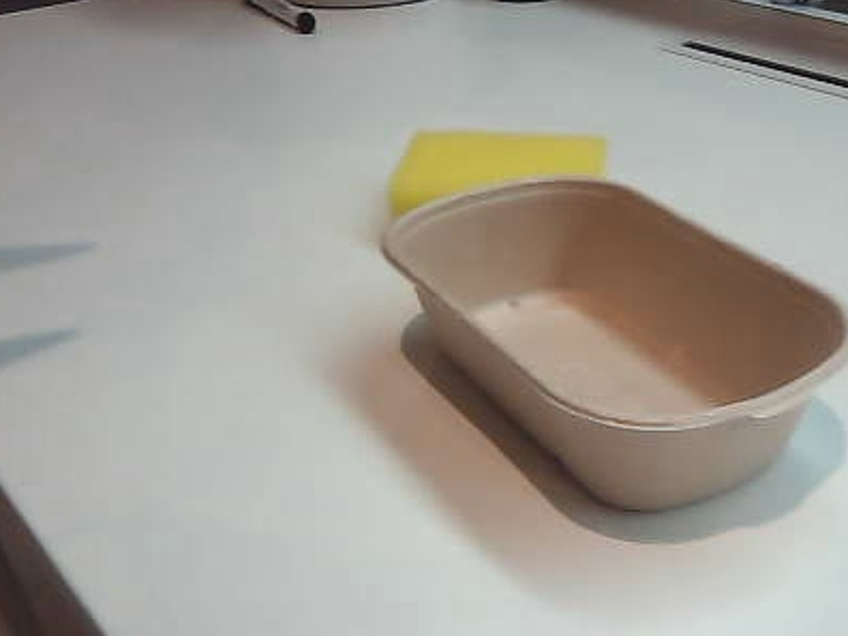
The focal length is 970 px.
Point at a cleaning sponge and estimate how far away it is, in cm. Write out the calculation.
Position in the image: (442, 163)
Endpoints: (392, 176), (596, 137)
Span in pixels = √((596 − 392)² + (176 − 137)²) = 208 px
Physical span ≈ 10.9 cm
Distance from the camera = focal length × physical span / span in pixels = 970 × 10.9 / 208 = 50.8 cm
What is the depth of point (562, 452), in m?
0.313
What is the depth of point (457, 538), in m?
0.309
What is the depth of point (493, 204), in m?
0.411
